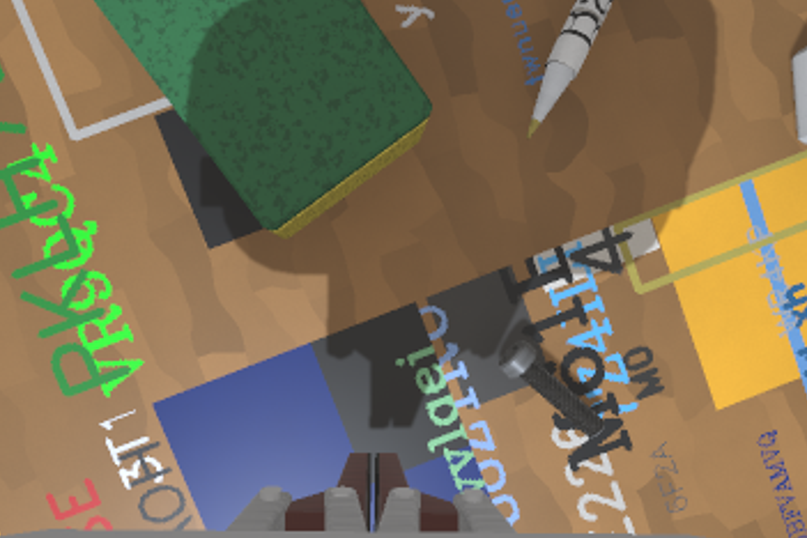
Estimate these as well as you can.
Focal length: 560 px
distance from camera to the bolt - 179 mm
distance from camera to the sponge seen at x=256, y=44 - 146 mm
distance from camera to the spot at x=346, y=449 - 187 mm
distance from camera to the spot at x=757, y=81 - 185 mm
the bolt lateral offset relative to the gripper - right by 57 mm
